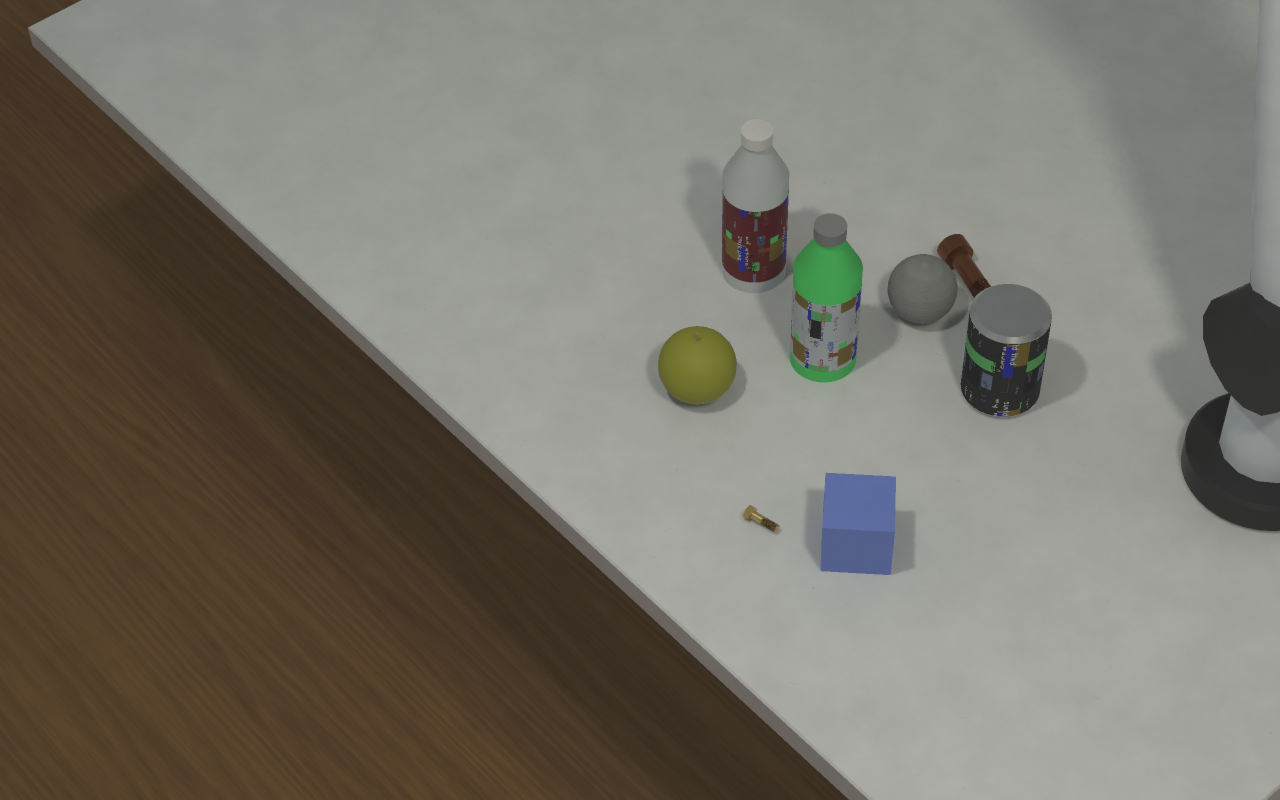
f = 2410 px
Relative to the camera, the bolt @ (760, 518) sits at a depth of 2.2 m.
Out of the bottle @ (755, 212) and the point at (34, 400), the one further from the camera is the point at (34, 400).
The distance between the lens and the point at (1276, 465) is 2.1 m.
The camera is separated from the can @ (1005, 350) by 2.2 m.
The point at (997, 698) is at a depth of 2.0 m.
